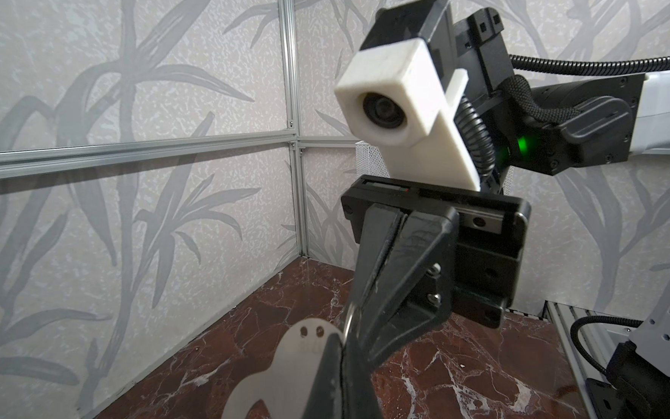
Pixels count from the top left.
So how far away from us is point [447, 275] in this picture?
That's 134 mm.

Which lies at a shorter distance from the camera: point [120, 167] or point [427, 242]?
Point [427, 242] is in front.

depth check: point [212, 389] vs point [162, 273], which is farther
That's point [162, 273].

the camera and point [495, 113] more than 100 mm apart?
Yes

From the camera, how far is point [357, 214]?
Approximately 164 mm.

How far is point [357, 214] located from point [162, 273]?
Close to 547 mm.

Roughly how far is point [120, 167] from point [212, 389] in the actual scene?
Around 400 mm.

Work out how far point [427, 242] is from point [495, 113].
132 mm

